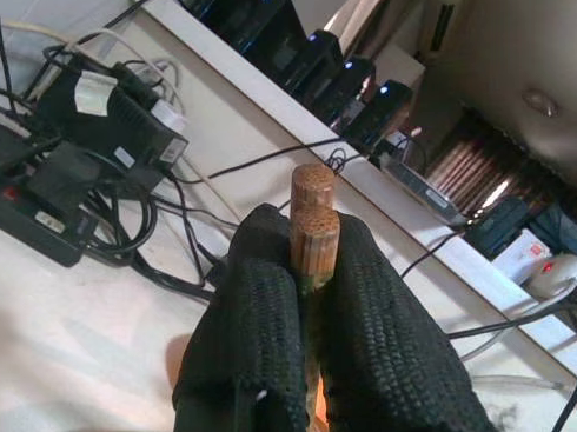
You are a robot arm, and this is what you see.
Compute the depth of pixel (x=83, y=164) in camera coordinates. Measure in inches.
I'd estimate 15.7in.
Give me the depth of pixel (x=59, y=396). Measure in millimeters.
Maybe 279mm.
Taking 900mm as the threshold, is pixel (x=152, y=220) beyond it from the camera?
No
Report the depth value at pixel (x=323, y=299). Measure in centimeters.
Maybe 7.8cm.
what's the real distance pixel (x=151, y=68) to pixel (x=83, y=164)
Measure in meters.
It comes to 0.287m.
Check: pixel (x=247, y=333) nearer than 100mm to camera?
Yes
